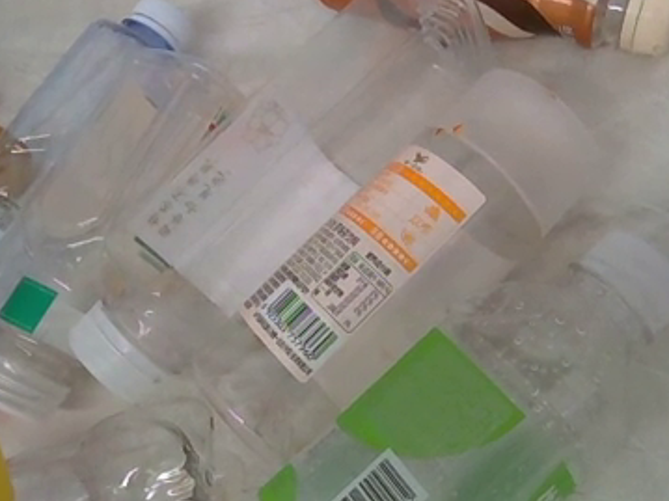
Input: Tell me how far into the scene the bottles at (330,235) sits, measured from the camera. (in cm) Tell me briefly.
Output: I'd say 24.6 centimetres.
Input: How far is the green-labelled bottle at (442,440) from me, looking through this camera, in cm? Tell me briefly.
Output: Approximately 20.0 centimetres.
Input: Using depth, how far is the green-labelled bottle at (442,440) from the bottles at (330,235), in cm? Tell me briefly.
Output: approx 7.9 centimetres
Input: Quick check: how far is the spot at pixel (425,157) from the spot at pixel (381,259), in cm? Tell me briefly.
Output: Approximately 3.9 centimetres.
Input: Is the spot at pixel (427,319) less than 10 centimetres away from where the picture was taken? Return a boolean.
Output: False
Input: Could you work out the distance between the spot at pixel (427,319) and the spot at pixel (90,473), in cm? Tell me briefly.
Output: Around 11.9 centimetres, point to point.
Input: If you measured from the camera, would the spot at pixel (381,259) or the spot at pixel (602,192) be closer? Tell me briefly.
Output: The spot at pixel (381,259) is closest.
